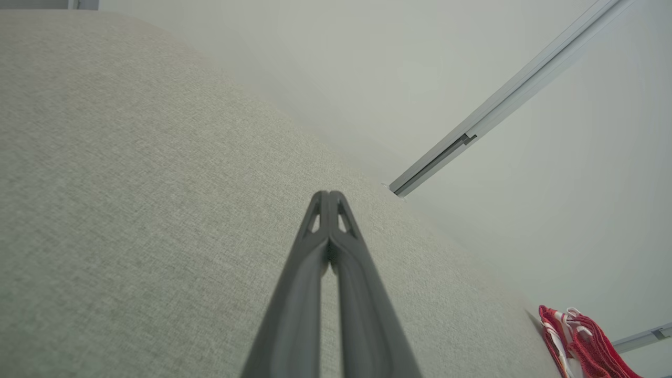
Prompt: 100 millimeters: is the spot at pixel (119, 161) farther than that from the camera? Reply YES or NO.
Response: YES.

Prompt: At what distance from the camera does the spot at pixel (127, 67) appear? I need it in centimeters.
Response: Around 26.5 centimeters.

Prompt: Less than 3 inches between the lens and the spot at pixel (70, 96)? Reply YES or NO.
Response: NO.

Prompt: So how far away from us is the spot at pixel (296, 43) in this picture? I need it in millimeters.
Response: Around 634 millimeters.

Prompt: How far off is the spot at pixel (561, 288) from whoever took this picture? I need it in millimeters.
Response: Around 868 millimeters.

